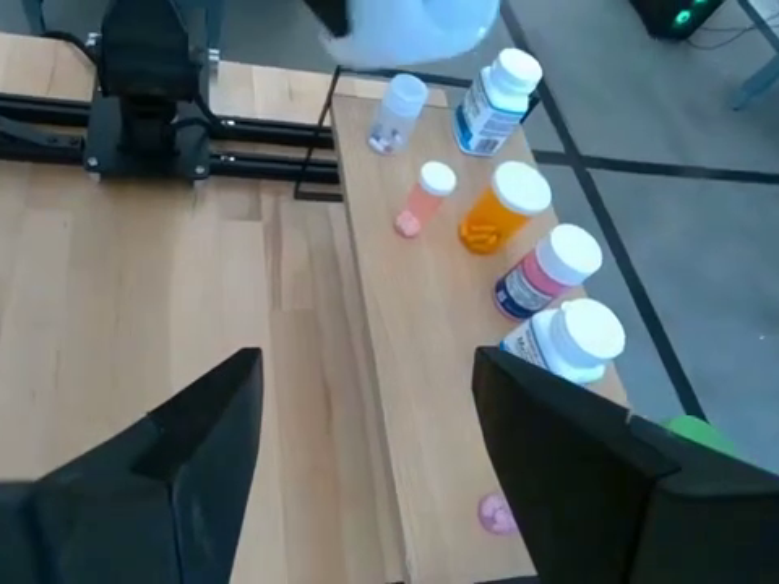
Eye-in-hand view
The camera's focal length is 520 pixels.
1. If a strip of tape covers one side edge of the picture far enough to hide the white bottle @ (568, 339) but not the tiny pink bottle @ (435, 185), which edge is it on: left or right? Answer in JSON.
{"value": "right"}
2. If the tiny pink bottle @ (435, 185) were packed so it is in the same image column as the white bottle @ (568, 339), would that mean pushing it left? Answer in JSON.
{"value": "no"}
3. Imagine wiping the image blank with a sideways stroke beginning at the left border. Does the white cap @ (518, 180) vanish ahead of the centre point? Answer in JSON.
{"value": "no"}
